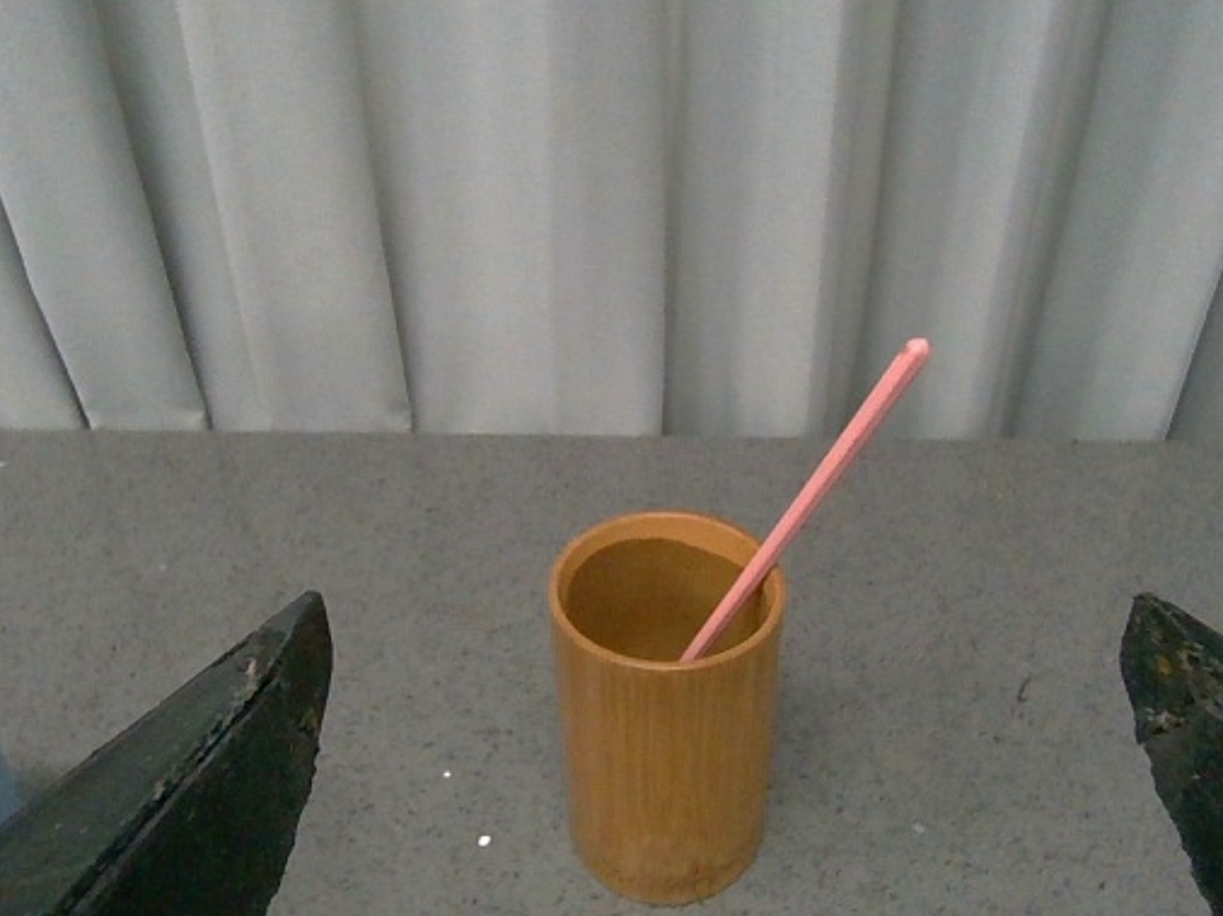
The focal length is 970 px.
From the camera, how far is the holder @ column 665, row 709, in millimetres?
311
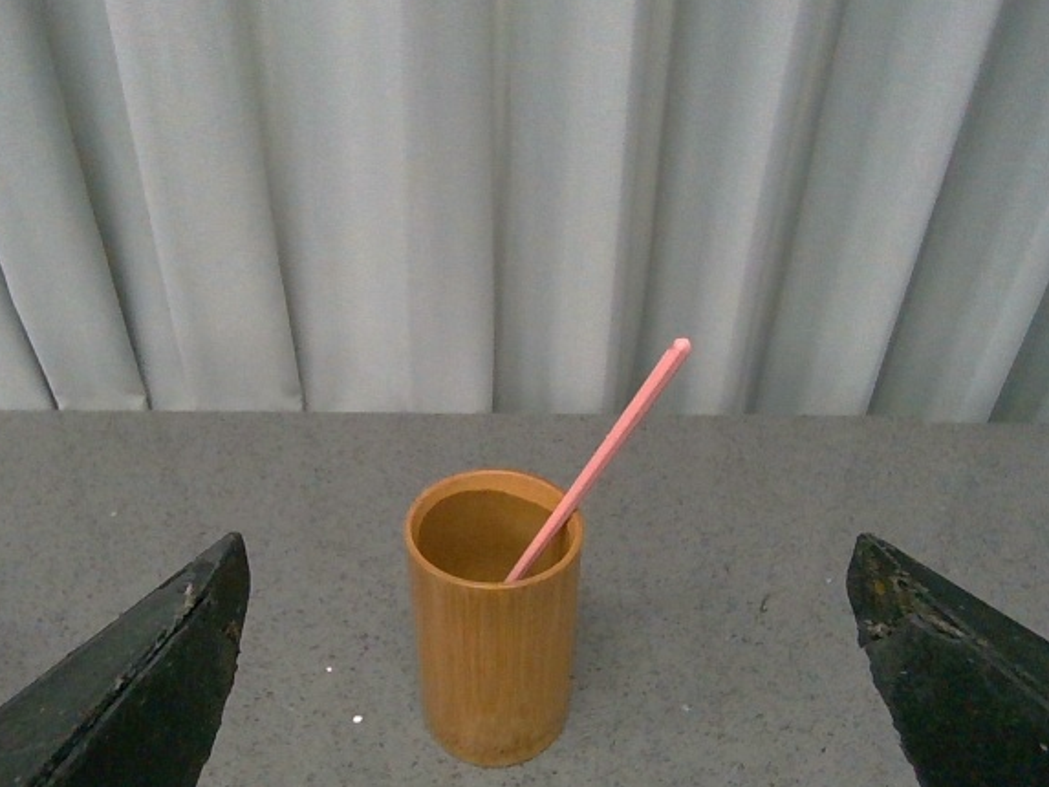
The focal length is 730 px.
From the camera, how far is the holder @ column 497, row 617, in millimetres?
312
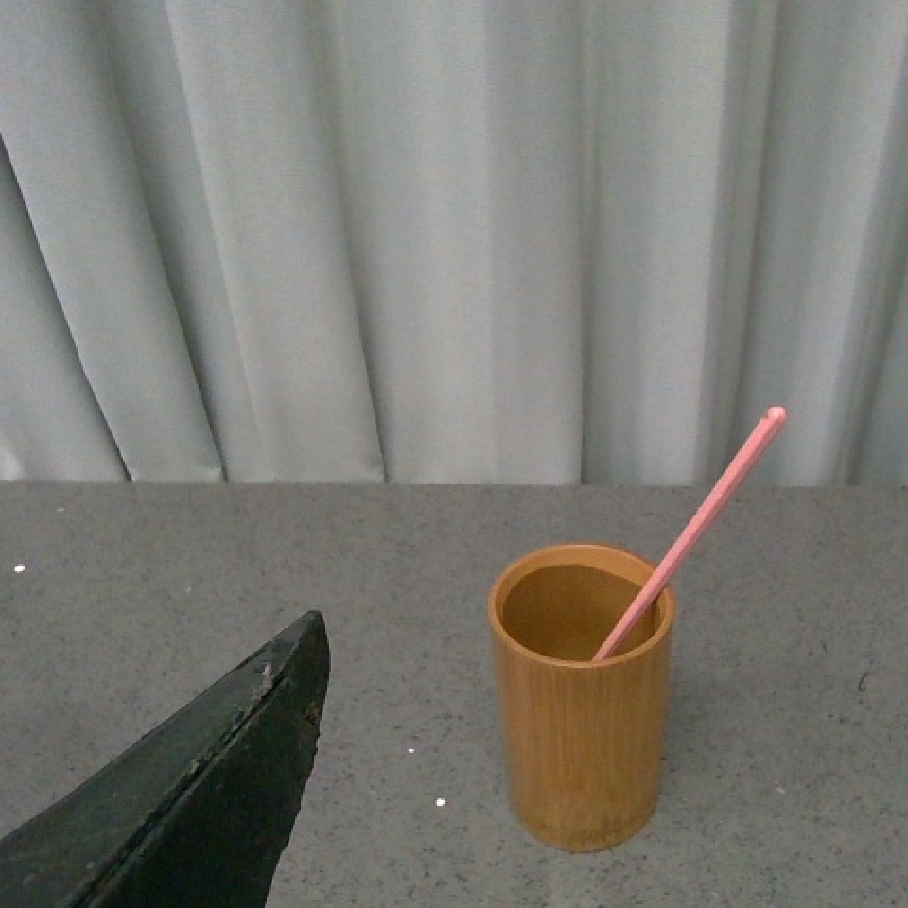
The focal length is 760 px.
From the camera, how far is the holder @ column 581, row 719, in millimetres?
316
